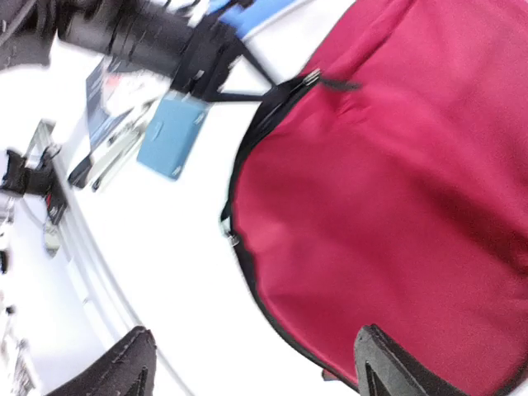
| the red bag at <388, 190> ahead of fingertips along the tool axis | 0.139 m. |
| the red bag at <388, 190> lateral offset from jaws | Right by 0.106 m. |
